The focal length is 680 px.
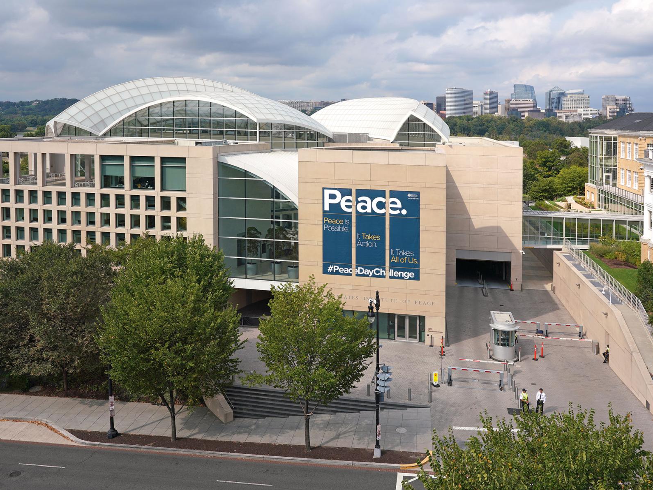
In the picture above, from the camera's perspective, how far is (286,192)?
144 feet

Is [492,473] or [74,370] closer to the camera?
[492,473]

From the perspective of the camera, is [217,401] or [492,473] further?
[217,401]

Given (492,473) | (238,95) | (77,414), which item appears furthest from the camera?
(238,95)

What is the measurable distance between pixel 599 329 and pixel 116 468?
2778 cm

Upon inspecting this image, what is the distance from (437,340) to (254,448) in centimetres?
1601

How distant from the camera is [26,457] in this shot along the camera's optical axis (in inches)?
1101

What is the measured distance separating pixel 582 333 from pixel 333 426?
20356mm

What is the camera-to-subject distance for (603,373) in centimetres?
3596

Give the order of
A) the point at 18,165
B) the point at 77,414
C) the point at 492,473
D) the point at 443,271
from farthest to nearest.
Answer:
the point at 18,165, the point at 443,271, the point at 77,414, the point at 492,473

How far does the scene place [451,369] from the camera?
35062mm

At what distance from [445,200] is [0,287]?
2420 centimetres

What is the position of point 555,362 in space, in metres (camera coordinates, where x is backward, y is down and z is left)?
(-37.99, 6.51, -12.72)

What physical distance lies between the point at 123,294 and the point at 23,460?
7881 mm

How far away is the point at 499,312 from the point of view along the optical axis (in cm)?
4142

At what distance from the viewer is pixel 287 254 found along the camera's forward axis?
44679mm

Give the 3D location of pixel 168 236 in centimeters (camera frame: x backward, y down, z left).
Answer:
(-3766, -49, 879)

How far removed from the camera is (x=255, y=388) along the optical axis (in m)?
34.3

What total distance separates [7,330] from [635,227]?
50.7 metres

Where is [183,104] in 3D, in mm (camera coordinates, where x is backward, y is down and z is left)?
(-58065, -12059, 12253)

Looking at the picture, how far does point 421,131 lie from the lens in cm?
7652

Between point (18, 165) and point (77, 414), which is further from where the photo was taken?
point (18, 165)

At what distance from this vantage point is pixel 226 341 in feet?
96.6
